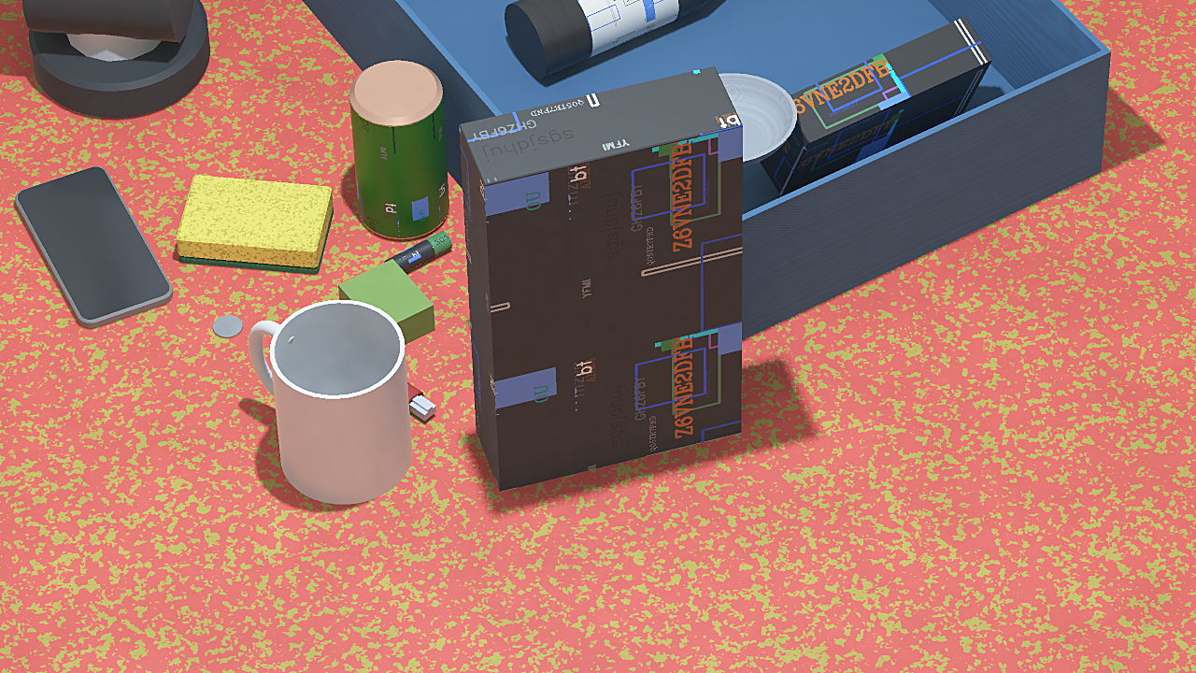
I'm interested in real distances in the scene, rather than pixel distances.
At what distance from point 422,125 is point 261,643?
1.331 ft

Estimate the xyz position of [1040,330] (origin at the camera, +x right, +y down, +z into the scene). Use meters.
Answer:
(0.311, -0.004, 3.333)

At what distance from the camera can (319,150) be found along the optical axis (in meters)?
3.470

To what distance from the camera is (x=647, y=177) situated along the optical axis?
306.1 centimetres

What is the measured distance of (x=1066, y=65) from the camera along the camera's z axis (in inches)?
134.22

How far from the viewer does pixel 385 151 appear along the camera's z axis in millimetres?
3337

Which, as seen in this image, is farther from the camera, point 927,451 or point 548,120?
point 927,451

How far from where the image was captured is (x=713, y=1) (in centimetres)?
356.7

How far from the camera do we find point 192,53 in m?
3.494

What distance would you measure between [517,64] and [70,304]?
1.303 feet

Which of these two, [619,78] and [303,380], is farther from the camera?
[619,78]

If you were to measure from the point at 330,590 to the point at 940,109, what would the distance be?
0.600 m

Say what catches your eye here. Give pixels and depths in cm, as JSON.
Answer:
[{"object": "sponge", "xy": [255, 224], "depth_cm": 338.2}, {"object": "mug", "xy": [338, 399], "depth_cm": 315.6}]

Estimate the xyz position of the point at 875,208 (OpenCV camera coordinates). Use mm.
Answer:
(195, -89, 3319)

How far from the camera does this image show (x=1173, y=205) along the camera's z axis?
3415 mm

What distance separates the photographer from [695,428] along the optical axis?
3253mm

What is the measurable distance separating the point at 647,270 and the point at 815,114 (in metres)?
0.281

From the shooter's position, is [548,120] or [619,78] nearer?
[548,120]
